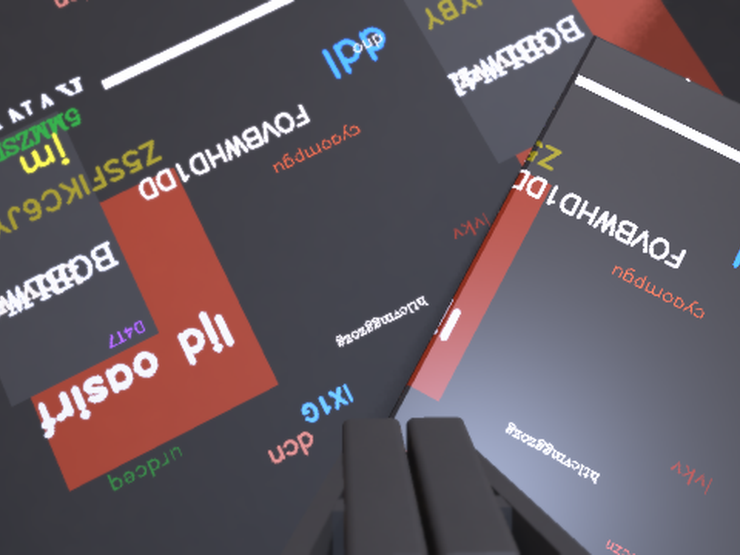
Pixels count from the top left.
> Estimate the distance from the camera to the point at <560, 389>.
Close to 0.145 m.
> Tell which is farther away: the point at <709, 262> or the point at <364, 396>.
It's the point at <364, 396>.
> distance the point at <716, 259> and the point at <409, 299>
It comes to 0.086 m.
> How much more depth does the point at <84, 363> have than the point at <716, 259>?
0.063 m more distance.
> Distance from the point at <375, 389> to the point at <560, 389>?
The distance is about 0.074 m.
